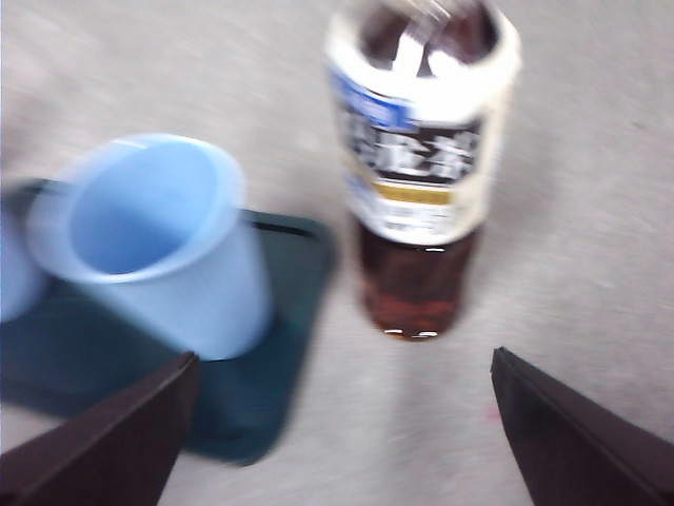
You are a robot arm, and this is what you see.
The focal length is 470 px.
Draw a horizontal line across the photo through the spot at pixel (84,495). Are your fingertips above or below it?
Above.
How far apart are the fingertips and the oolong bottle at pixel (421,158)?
About 70 mm.
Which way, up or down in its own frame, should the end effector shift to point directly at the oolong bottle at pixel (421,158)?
Up.
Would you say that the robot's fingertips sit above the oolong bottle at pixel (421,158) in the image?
No.
